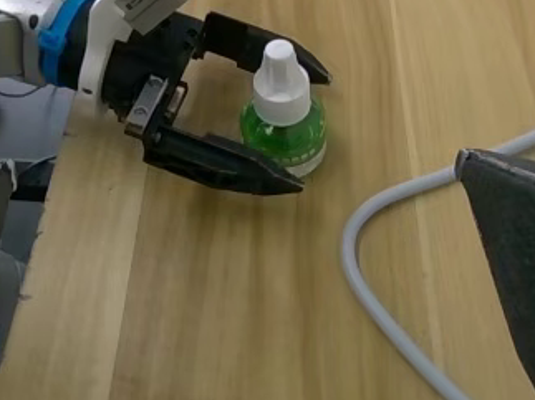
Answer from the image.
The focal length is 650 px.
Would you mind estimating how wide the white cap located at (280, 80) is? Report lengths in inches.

That'd be about 1.1 in.

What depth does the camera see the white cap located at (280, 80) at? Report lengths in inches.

Around 12.4 in.

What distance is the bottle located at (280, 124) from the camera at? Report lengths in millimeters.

Roughly 326 mm from the viewpoint.

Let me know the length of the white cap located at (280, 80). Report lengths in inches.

Probably 1.7 in.

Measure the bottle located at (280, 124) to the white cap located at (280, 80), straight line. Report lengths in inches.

Roughly 1.0 in.

